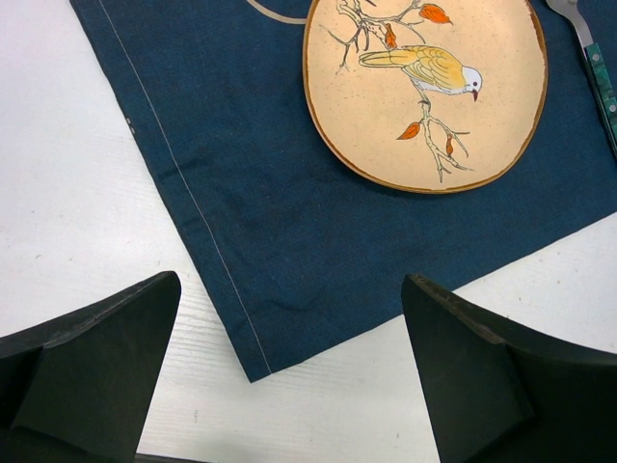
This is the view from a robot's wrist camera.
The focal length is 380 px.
Suppose the picture is shown in a mirror. Does the plate at [427, 92] then appear on the right?
Answer: no
With 12 o'clock as straight ahead, which is closer to the direction of the plate at [427, 92] for a viewer in front of the camera looking back at it: 9 o'clock or 3 o'clock?
Answer: 9 o'clock
